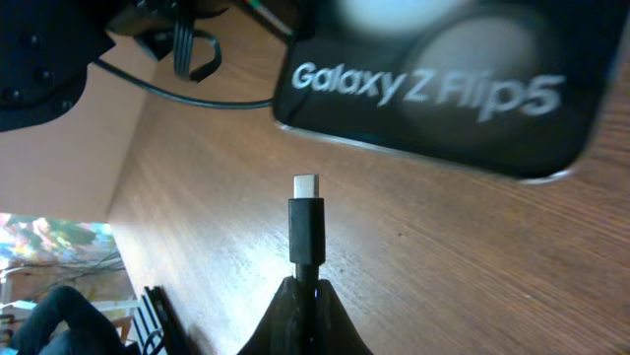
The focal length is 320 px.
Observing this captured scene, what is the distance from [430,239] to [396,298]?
0.046 meters

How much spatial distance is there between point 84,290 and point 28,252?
35.1cm

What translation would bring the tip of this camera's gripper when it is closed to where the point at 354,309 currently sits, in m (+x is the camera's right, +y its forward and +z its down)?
(0.031, 0.135, 0.061)

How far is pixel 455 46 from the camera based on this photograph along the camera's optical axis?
63mm

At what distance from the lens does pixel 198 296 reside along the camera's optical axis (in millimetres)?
375

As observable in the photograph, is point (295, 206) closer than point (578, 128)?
No

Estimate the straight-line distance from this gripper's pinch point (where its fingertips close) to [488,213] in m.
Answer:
0.136

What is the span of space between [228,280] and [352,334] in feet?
1.009

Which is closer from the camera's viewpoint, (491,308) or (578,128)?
(578,128)

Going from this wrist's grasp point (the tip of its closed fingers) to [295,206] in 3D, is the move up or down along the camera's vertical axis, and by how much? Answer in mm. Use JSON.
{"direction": "up", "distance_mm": 26}

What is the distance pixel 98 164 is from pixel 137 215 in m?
0.190

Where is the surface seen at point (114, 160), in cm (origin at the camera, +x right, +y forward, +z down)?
(-42.3, 68.0, -3.4)

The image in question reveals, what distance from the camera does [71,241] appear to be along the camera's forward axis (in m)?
1.768

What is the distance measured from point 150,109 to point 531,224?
0.672 metres

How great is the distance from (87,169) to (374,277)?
2.202ft

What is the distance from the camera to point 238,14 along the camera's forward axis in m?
0.458

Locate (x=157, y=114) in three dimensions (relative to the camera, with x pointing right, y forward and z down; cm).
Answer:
(-29.7, 60.9, -11.7)

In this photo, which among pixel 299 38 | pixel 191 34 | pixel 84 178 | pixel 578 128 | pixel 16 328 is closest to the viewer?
pixel 578 128

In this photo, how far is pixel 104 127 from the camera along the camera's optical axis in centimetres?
65.0

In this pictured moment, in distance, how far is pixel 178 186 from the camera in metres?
0.477

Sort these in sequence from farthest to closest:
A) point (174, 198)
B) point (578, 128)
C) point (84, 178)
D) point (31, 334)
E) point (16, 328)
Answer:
point (16, 328) > point (31, 334) > point (84, 178) > point (174, 198) > point (578, 128)

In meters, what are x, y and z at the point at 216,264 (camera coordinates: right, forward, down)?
(-0.110, 0.364, 0.101)

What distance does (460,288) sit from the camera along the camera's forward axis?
7.30 inches

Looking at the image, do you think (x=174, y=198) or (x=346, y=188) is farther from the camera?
(x=174, y=198)

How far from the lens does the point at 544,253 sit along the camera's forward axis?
16.2cm

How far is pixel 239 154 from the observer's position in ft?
1.241

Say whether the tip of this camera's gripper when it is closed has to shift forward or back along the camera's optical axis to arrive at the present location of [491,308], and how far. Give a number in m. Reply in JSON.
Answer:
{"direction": "forward", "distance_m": 0.078}
